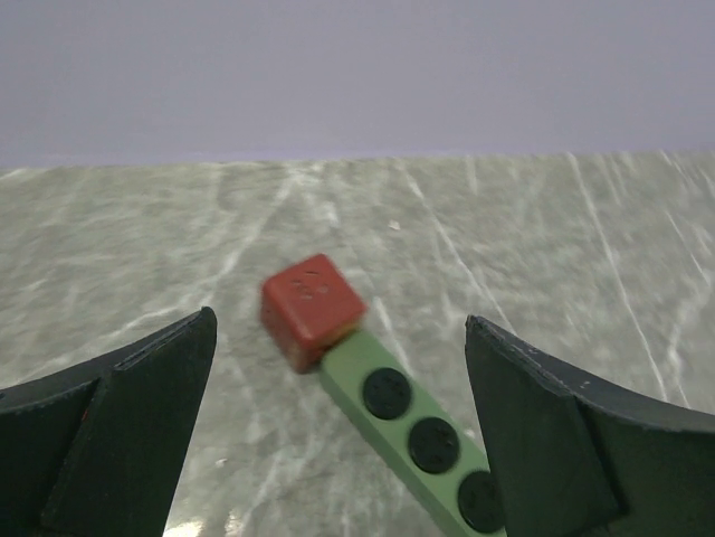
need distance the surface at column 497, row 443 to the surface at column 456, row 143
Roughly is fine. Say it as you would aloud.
Forty-three centimetres.
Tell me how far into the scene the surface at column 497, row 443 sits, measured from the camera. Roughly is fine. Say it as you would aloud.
Eleven centimetres.
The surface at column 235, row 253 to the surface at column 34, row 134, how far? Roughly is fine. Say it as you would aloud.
Nineteen centimetres.
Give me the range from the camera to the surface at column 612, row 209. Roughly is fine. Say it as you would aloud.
Fifty-one centimetres.
